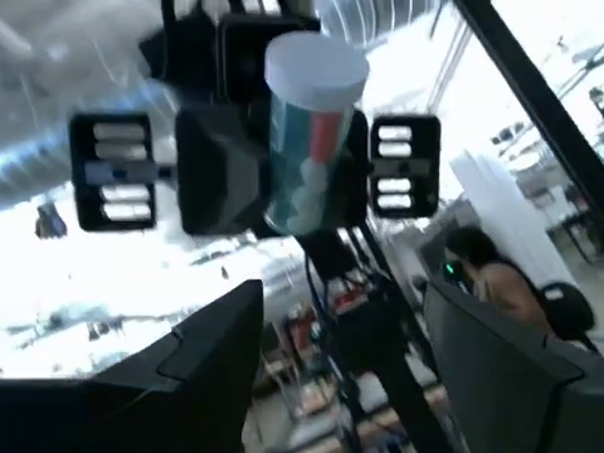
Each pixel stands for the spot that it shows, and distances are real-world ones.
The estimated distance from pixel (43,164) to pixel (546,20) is 3.96 meters.
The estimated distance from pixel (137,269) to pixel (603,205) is 4.50 meters.
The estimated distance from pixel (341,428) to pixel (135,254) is 3.45 meters.
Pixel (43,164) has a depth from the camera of 2.45 meters.
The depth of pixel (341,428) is 1.57 meters.
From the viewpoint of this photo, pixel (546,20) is 3.35 meters away.
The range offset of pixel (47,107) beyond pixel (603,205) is 1.79 meters.
